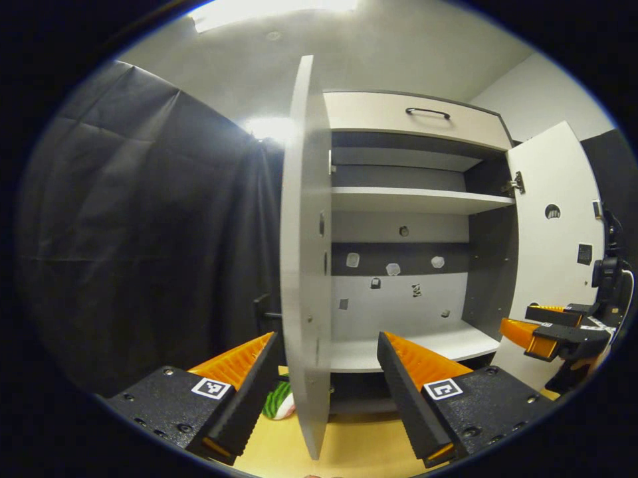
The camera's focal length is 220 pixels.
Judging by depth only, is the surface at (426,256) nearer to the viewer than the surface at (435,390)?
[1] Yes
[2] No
2

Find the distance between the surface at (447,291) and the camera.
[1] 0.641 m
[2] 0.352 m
1

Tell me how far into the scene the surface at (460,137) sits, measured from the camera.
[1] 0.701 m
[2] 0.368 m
2

